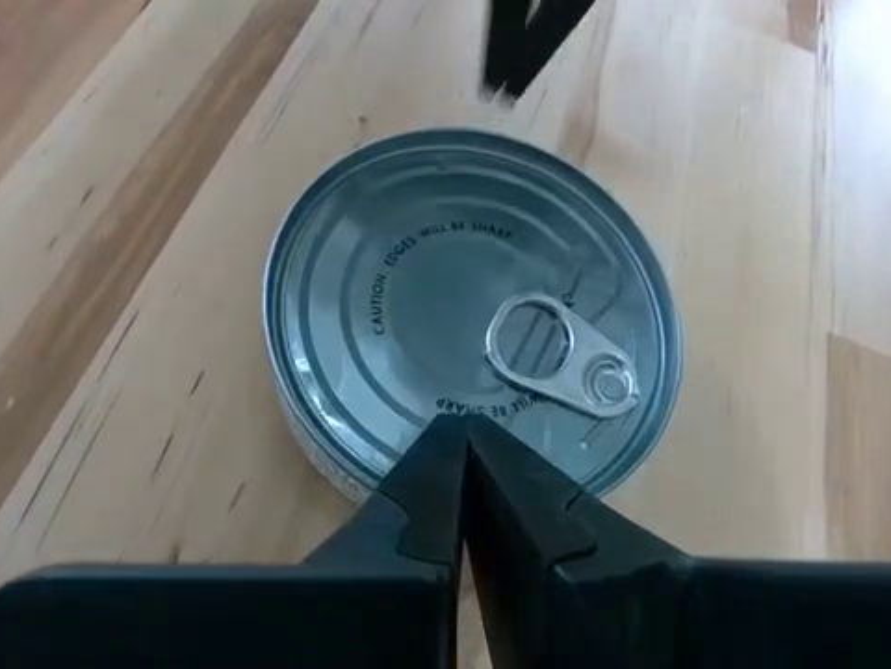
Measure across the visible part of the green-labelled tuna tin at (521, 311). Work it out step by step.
Physical span ≈ 8.2 cm
Endpoints: (264, 317), (672, 308)
Span in pixels = √((672 − 264)² + (317 − 308)²) = 408 px
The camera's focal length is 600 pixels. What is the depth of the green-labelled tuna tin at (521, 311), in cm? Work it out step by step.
Distance = focal length × physical span ÷ span in pixels = 600 × 8.2 ÷ 408 = 12.1 cm
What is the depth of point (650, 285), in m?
0.125
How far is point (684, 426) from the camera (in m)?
0.154
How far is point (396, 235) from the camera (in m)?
0.126
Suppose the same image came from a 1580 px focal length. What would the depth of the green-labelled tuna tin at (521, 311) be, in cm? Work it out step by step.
Distance = focal length × physical span ÷ span in pixels = 1580 × 8.2 ÷ 408 = 31.8 cm
